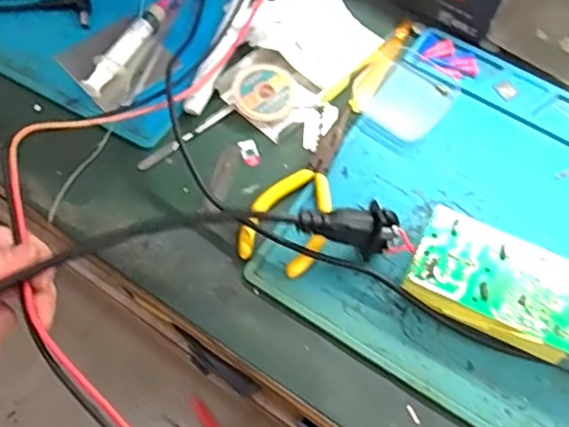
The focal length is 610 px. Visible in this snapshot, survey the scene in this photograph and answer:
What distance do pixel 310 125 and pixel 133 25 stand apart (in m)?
0.15

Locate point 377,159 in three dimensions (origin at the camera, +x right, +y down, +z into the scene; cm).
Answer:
(6.5, -3.7, 41.6)

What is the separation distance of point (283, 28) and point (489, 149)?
17.1 centimetres

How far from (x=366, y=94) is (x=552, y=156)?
13.7cm

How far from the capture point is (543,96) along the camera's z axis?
436mm

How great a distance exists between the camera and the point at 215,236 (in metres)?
0.39

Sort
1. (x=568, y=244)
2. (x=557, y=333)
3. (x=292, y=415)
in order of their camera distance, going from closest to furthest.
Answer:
(x=557, y=333) < (x=568, y=244) < (x=292, y=415)

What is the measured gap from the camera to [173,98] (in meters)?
0.41

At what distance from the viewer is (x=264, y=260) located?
378mm

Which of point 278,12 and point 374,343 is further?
point 278,12

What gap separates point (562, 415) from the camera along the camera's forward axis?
0.34m

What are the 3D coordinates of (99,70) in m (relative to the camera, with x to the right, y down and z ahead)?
(-0.129, -0.100, 0.431)

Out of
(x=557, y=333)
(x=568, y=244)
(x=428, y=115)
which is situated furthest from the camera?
(x=428, y=115)

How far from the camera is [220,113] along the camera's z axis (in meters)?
0.43

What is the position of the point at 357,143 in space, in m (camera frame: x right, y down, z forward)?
(0.051, -0.049, 0.421)

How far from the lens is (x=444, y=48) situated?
17.95 inches

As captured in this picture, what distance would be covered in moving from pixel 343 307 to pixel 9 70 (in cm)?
29.4

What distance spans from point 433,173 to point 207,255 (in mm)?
160

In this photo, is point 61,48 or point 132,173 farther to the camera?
point 61,48

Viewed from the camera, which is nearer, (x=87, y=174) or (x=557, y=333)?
(x=557, y=333)

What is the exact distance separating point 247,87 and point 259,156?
51mm

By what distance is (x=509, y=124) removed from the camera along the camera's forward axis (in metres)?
0.42

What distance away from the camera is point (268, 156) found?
417 millimetres
